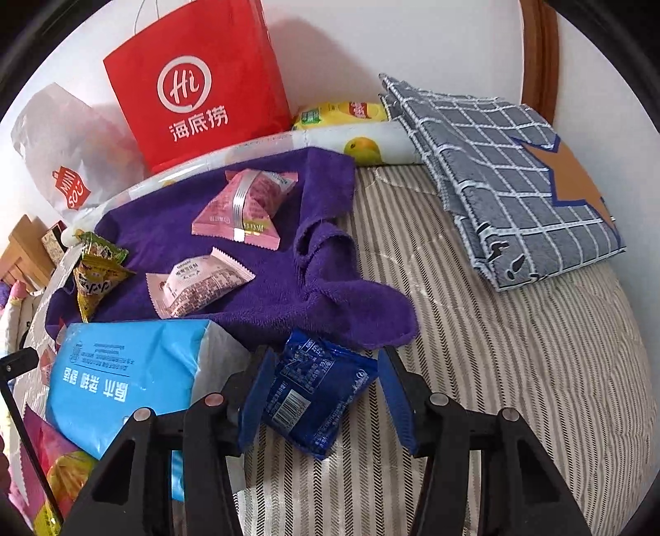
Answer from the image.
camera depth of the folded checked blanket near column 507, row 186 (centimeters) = 17.9
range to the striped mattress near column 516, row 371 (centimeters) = 12.2
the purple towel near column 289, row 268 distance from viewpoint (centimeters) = 18.2
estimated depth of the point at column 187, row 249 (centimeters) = 22.6
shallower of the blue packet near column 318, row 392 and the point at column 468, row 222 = blue packet near column 318, row 392
